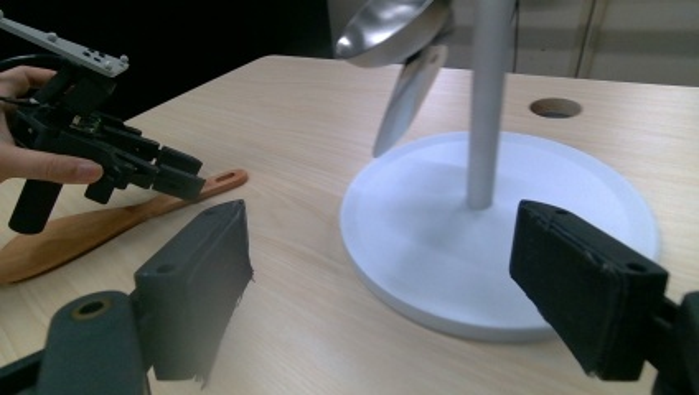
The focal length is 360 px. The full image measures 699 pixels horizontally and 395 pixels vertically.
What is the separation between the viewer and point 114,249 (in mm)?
297

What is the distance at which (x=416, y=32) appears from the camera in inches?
6.09

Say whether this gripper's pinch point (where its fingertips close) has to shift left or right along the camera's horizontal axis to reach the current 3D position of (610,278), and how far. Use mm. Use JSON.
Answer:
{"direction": "right", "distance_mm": 39}

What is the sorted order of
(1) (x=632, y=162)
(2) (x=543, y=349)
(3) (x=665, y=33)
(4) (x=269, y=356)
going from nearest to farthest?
(2) (x=543, y=349) → (4) (x=269, y=356) → (1) (x=632, y=162) → (3) (x=665, y=33)

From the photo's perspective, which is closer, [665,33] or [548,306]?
[548,306]

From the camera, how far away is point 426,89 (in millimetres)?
223

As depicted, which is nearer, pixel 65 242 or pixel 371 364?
pixel 371 364

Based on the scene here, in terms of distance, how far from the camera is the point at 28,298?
0.27 m

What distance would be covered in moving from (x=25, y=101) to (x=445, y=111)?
14.46 inches

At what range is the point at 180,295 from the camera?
0.212ft

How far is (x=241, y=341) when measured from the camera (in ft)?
0.69

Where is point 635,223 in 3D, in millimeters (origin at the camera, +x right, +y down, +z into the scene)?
(177, 15, 218)

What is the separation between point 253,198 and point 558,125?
0.29 m

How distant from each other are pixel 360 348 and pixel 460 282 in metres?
0.07

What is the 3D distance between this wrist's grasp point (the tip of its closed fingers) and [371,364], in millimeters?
110

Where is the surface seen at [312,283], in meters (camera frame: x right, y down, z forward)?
(-0.024, 0.057, 0.236)

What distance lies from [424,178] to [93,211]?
313 millimetres

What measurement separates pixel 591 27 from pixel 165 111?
1327 millimetres

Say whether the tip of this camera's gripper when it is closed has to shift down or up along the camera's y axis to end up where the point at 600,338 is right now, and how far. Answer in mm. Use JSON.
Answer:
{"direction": "down", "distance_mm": 19}

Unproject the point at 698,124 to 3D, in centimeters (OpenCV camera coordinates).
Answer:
(30.3, -6.4, 30.8)

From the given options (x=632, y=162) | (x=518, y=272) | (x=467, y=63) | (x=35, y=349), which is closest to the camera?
(x=518, y=272)

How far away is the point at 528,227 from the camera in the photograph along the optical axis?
9.1 cm

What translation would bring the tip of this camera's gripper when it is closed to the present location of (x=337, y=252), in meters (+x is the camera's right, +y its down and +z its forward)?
(-0.017, 0.031, 0.143)

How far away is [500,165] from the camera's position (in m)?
0.29

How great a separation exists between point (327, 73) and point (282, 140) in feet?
0.69

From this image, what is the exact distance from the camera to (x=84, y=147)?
10.19 inches

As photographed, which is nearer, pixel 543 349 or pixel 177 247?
pixel 177 247
